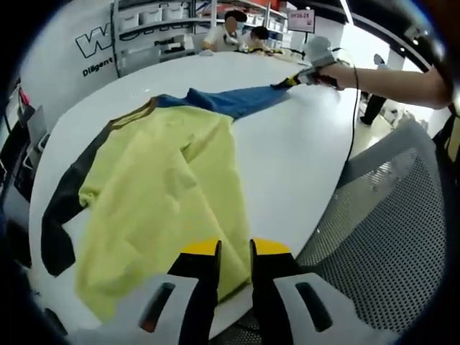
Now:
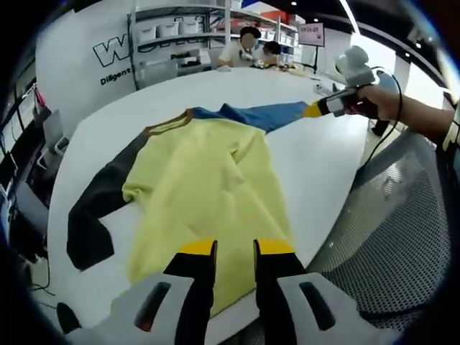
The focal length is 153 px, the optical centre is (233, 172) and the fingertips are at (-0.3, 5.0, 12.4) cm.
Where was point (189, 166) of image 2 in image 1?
[138, 165]
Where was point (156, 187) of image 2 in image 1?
[101, 192]
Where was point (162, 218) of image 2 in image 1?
[104, 228]
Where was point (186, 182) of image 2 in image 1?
[133, 184]
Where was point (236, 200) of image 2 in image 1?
[183, 202]
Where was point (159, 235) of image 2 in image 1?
[103, 246]
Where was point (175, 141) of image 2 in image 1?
[130, 136]
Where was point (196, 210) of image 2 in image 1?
[138, 217]
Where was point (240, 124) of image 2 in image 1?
[205, 111]
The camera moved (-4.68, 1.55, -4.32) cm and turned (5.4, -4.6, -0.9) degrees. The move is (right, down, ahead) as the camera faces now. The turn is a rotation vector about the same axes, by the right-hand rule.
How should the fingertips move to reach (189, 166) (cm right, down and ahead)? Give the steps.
Match in image 1: (138, 165)
Lens distortion: too large to triangulate
Depth ≈ 24.4 cm
Right of the camera ≈ -7.3 cm
Down from the camera ≈ -1.0 cm
From the fingertips = (right, down, depth) - fingertips = (-7.3, -1.0, 24.4) - (-0.3, 5.0, 12.4) = (-7.0, -6.0, 12.0) cm
Between the fingers? no
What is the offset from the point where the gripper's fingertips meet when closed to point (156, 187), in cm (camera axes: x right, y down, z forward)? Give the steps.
Match in image 1: (101, 192)
Lens distortion: too large to triangulate
Depth ≈ 18.8 cm
Right of the camera ≈ -10.5 cm
Down from the camera ≈ 2.1 cm
From the fingertips = (right, down, depth) - fingertips = (-10.5, 2.1, 18.8) - (-0.3, 5.0, 12.4) = (-10.2, -2.9, 6.4) cm
Between the fingers? no
